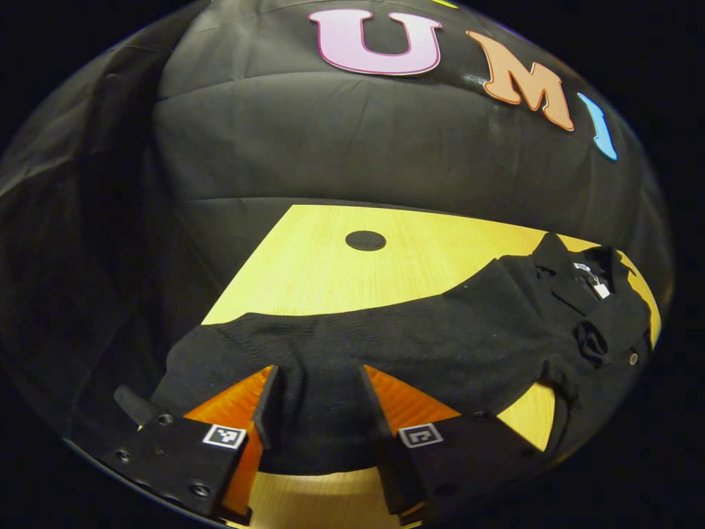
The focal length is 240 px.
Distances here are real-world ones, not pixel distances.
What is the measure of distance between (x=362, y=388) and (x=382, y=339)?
0.06m

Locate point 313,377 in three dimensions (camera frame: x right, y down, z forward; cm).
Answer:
(-2.4, 8.7, 13.9)

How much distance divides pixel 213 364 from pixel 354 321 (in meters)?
0.12

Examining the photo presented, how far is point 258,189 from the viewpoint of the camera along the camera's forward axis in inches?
18.54

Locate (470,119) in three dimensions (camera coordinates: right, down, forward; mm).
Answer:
(274, -356, 366)

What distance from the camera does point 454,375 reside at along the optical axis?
0.14 metres

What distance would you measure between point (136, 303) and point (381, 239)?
0.49 m

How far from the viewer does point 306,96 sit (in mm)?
364

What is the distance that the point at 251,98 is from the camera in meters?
0.35

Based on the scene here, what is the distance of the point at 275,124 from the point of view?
1.293 feet

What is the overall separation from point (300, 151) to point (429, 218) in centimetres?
30.6

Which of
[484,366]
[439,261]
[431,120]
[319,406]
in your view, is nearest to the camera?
[319,406]

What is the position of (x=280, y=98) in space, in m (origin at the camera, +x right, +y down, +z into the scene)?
(-0.138, -0.411, 0.361)

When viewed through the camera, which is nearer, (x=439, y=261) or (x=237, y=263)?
(x=439, y=261)

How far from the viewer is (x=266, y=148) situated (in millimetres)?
421

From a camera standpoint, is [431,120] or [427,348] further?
[431,120]

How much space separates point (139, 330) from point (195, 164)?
450 mm

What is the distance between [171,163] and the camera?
39.6cm

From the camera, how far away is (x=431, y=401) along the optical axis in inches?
3.66

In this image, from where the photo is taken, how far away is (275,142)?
41.6cm

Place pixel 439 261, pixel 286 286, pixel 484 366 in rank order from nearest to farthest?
pixel 484 366 < pixel 286 286 < pixel 439 261

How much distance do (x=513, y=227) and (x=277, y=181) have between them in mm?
549

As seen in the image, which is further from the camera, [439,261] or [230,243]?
[230,243]
